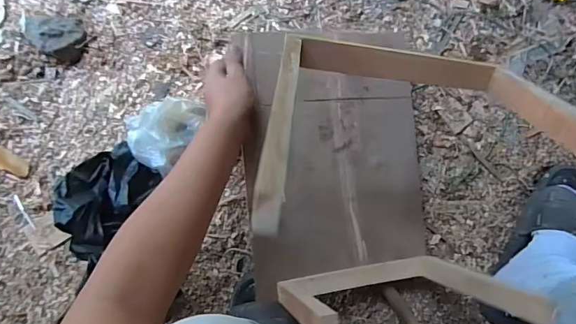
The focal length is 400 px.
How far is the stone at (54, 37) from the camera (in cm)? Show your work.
Opposite edges: (23, 34), (86, 34)
Real size ≈ 10.9 cm
Size in pixels = 86 - 23 = 63 px
Distance = focal length · real size / size in pixels = 400 · 10.9 / 63 = 69.2 cm
